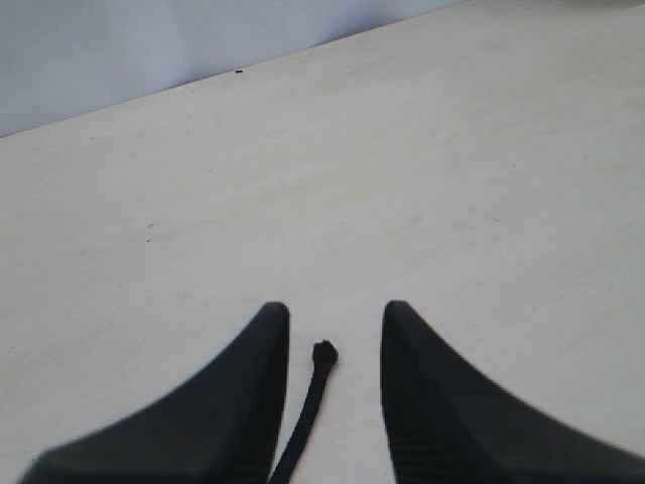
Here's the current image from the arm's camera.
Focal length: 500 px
Question: Distance of the spot at pixel column 103, row 57 from the lens? Roughly is fine.
Answer: 0.42 meters.

Question: Which sits further from the lens, the spot at pixel column 296, row 337 or the spot at pixel column 460, row 105?
Answer: The spot at pixel column 460, row 105.

Question: Which one is closer to the lens, the spot at pixel column 585, row 249 or the spot at pixel column 595, row 347, in this image?
Answer: The spot at pixel column 595, row 347.

Question: How much distance lies between the spot at pixel column 371, row 165 and the spot at pixel column 460, row 105, point to point? Roughly is fine.
Answer: 0.09 meters.

